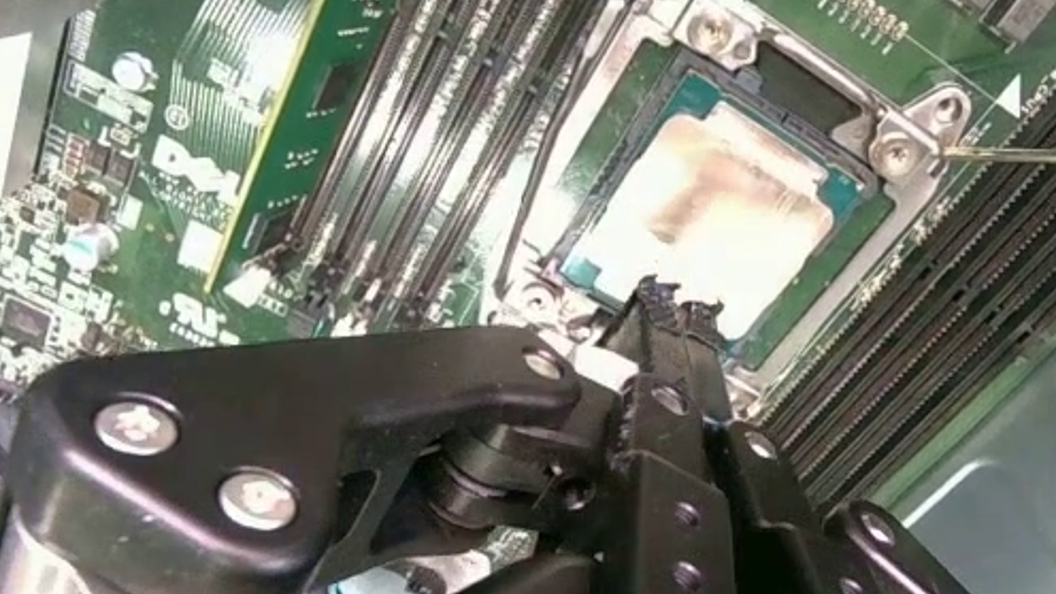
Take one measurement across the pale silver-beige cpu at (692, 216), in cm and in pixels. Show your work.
Actual size ≈ 4.3 cm
Opposite edges: (627, 173), (791, 281)
Apparent size = √((791 − 627)² + (281 − 173)²) = 196 px
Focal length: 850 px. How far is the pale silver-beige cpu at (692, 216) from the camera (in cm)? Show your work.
Distance from the camera = focal length × actual size ÷ apparent size = 850 × 4.3 ÷ 196 = 18.6 cm
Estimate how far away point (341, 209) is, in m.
0.188
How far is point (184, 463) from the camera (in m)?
0.068
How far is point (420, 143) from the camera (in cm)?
18.0
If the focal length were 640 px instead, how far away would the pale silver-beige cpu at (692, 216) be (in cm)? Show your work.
Distance from the camera = focal length × actual size ÷ apparent size = 640 × 4.3 ÷ 196 = 14.0 cm
